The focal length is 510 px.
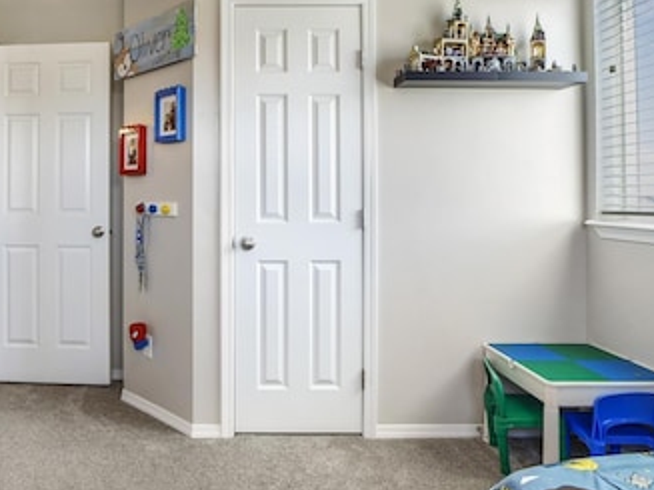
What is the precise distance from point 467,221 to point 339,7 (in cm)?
123

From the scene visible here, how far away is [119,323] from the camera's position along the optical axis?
3.11 metres

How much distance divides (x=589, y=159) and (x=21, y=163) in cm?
316

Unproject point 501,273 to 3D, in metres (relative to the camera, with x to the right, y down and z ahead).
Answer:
(0.81, 0.11, 2.74)

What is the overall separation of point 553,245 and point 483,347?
1.99ft

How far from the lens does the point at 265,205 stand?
2.50 metres

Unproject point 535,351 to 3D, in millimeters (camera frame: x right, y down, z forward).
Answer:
(919, 466, 2657)

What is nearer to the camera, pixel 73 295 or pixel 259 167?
pixel 259 167

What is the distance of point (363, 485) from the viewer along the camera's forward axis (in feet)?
7.43

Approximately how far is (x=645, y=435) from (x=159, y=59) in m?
2.66

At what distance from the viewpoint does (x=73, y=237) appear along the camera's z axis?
9.64 feet

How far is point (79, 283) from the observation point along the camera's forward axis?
2.97 meters

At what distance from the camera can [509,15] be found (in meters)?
2.60

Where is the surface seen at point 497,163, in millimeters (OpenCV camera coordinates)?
(798, -422, 2664)

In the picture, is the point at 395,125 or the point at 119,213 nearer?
the point at 395,125

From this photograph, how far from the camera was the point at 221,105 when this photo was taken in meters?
2.40

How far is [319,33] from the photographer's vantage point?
2446mm

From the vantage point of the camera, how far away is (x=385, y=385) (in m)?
2.70

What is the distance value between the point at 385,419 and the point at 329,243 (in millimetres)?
905

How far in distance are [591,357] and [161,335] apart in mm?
2033
